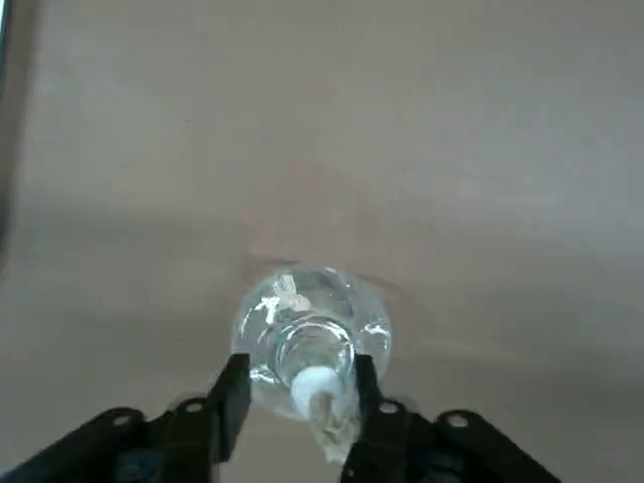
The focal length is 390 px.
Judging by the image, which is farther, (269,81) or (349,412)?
(269,81)

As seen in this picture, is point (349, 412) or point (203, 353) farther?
point (203, 353)

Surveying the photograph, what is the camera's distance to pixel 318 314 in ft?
0.624

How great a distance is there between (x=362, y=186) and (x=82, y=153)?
157 millimetres

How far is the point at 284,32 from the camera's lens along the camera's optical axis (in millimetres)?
215

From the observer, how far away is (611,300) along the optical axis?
9.73 inches

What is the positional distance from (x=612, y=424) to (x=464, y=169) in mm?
197

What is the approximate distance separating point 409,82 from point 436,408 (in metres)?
0.199

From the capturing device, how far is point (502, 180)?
0.233m

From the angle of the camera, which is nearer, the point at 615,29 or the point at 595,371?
the point at 615,29

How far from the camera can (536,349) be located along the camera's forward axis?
24.7 cm

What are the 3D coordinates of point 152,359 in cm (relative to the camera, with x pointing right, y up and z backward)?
(-10.0, -6.6, -22.8)

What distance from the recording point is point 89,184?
0.705 ft

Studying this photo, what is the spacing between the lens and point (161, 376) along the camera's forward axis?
22.9 centimetres

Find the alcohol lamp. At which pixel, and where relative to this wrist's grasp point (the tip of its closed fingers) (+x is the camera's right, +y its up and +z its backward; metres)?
(313, 341), offset (0.004, 0.011, -0.007)

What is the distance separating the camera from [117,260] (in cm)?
22.1

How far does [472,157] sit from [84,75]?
222mm

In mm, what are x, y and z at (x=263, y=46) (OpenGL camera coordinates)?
(-33, 111, -215)
